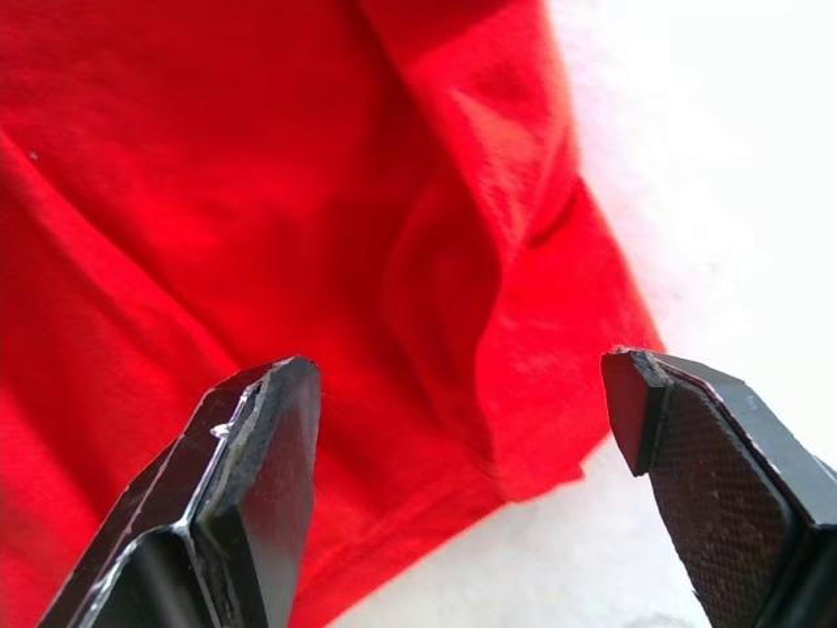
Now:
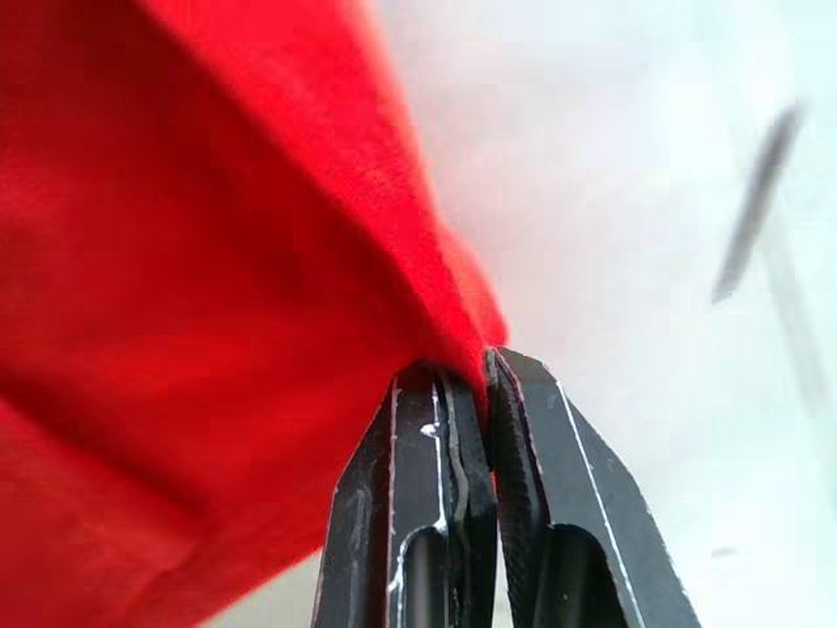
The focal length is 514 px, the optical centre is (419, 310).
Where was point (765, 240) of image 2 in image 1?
out of view
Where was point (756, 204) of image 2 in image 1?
out of view
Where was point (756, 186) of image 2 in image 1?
out of view
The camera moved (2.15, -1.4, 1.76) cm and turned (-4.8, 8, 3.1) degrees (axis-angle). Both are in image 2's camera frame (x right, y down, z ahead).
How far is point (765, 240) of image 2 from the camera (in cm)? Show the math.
Same point in image 1: out of view, so can't triangulate
Depth by eye ≈ 15.7 cm
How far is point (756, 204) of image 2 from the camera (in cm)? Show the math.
Same point in image 1: out of view, so can't triangulate
Depth by eye ≈ 15.3 cm
